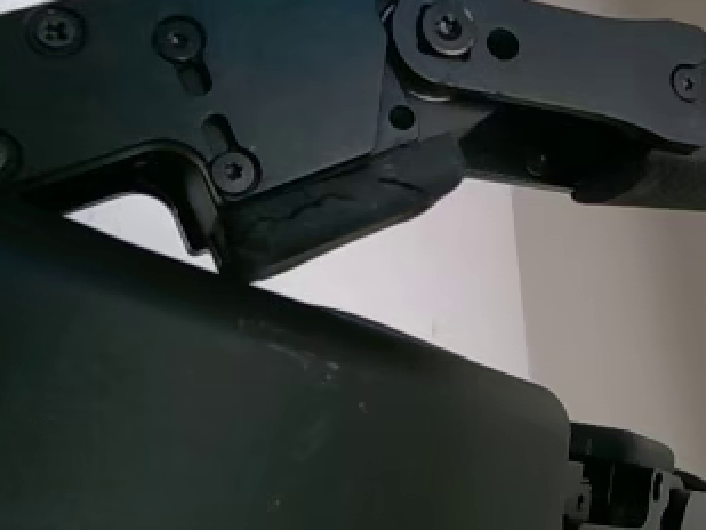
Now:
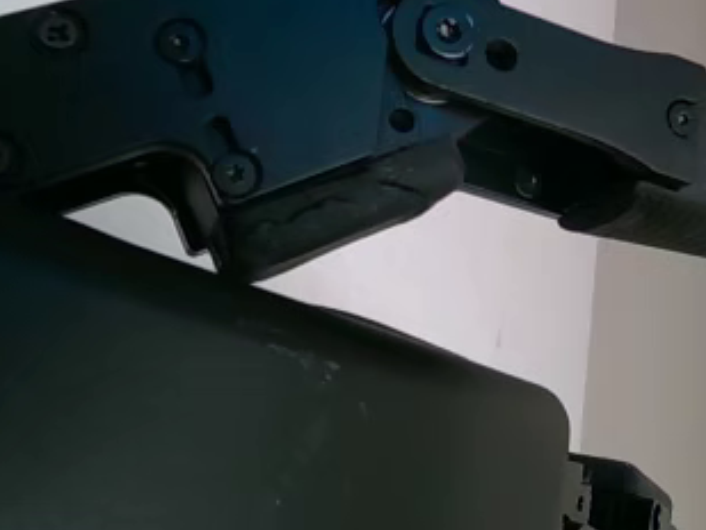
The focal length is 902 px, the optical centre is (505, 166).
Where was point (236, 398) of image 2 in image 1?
on the gripper
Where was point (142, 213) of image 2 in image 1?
hidden
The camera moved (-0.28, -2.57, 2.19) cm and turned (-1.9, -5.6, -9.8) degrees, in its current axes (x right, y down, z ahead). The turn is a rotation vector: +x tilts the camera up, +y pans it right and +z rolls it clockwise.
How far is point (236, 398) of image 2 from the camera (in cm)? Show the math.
Match in image 1: it moves with the camera, so can't triangulate
Depth ≈ 6.4 cm
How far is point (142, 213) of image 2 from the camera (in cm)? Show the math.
Match in image 1: hidden, so can't triangulate
Depth ≈ 25.1 cm
